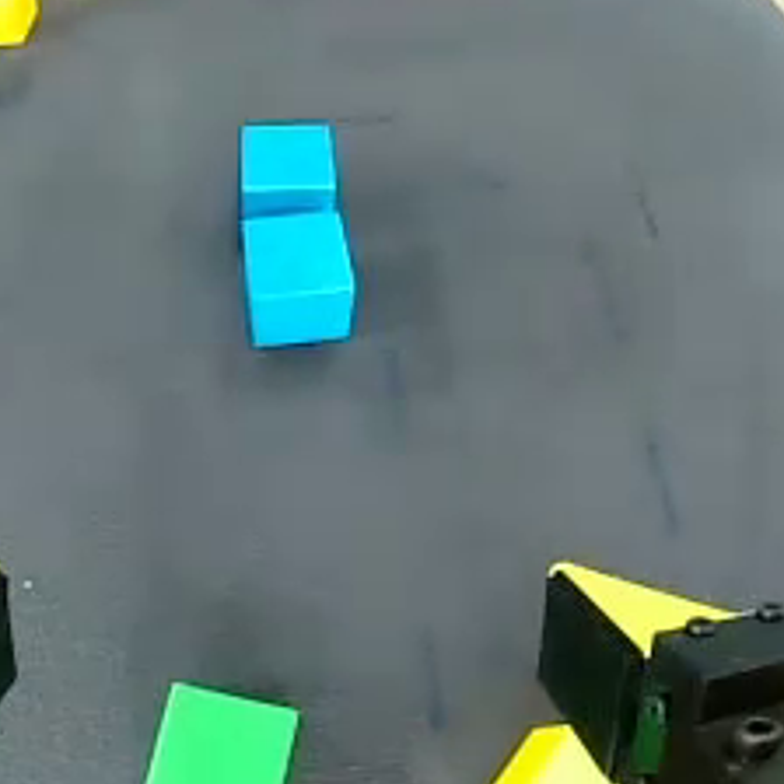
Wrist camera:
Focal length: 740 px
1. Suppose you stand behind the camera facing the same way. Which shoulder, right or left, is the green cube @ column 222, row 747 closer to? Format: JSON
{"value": "left"}
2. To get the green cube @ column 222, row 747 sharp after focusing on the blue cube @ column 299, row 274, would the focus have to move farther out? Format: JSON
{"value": "no"}
